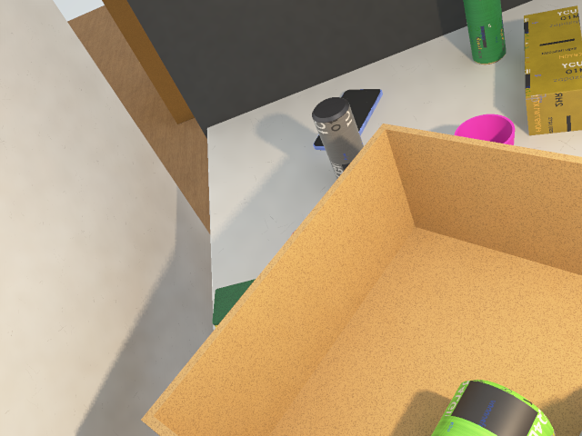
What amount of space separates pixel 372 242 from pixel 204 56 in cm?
52.4

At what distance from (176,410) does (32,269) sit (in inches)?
10.03

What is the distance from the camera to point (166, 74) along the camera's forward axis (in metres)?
2.776

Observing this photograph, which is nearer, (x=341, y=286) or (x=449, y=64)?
(x=341, y=286)

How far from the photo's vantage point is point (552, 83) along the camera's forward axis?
0.761 meters

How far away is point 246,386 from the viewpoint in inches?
22.85

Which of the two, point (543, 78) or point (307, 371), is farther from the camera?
point (543, 78)

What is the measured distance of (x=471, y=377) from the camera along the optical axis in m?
0.596

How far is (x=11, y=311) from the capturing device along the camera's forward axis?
1.929 ft

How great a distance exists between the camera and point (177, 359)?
0.933 metres

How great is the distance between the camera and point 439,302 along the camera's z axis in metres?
0.670

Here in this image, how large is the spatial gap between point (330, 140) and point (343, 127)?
26mm

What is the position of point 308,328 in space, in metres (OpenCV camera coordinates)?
(0.019, 0.121, 0.636)

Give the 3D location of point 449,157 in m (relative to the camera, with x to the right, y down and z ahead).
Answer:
(0.170, -0.065, 0.620)

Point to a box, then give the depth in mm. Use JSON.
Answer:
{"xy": [553, 71], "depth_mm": 777}

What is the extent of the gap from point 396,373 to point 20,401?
380mm

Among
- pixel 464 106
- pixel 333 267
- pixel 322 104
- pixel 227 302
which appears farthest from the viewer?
pixel 464 106

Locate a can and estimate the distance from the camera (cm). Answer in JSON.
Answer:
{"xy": [337, 132], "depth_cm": 78.1}

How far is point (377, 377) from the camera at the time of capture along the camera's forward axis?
0.633 meters
